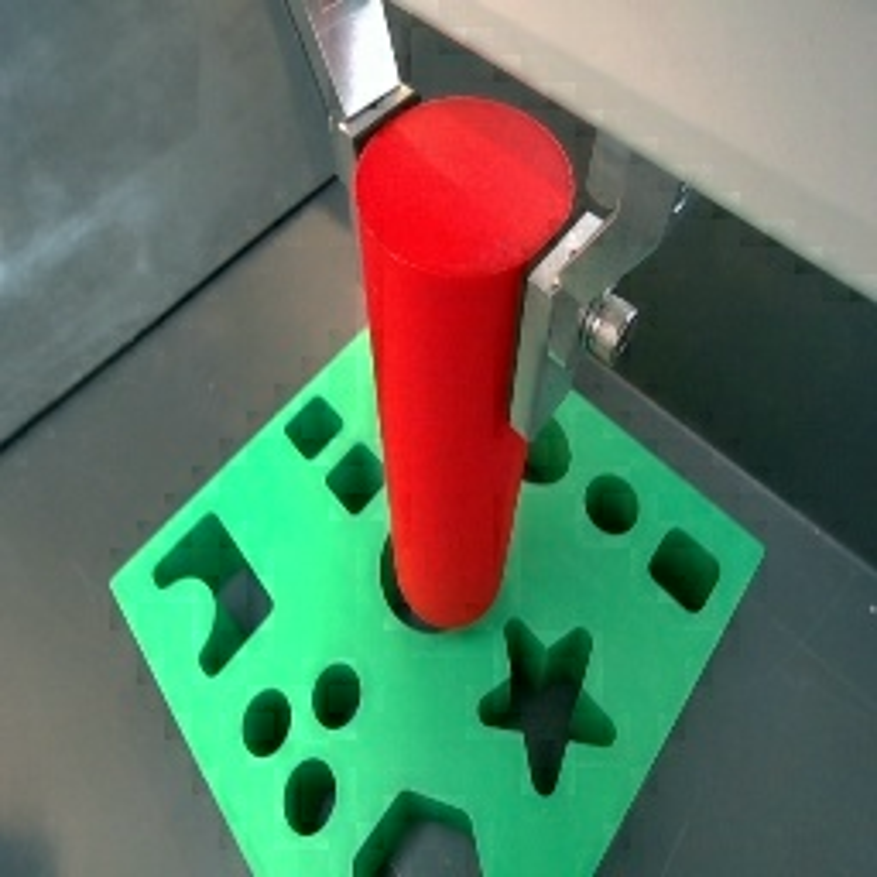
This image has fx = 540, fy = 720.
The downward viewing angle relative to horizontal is 54 degrees.
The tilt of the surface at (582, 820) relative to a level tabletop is 2 degrees.
